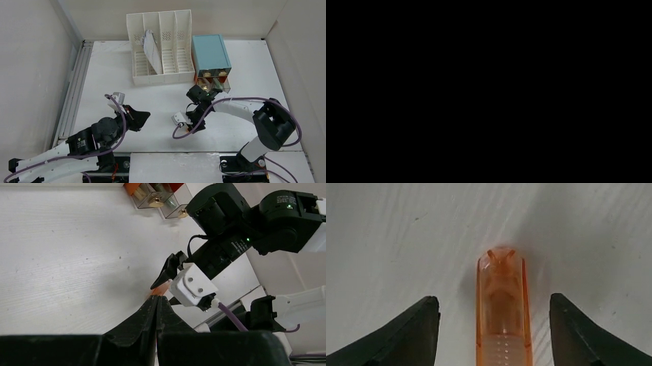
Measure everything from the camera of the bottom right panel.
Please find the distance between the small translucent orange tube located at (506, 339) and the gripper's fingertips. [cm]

Measured from the fingertips, the small translucent orange tube located at (506, 339) is 2.1 cm away.

